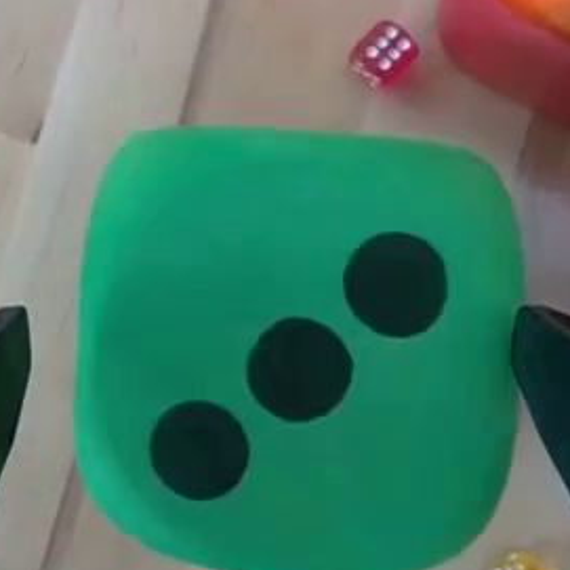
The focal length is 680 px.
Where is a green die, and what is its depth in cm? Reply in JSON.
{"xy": [303, 257], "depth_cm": 11.2}
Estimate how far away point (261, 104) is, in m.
0.193
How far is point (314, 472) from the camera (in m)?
0.112
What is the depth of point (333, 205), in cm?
11.2
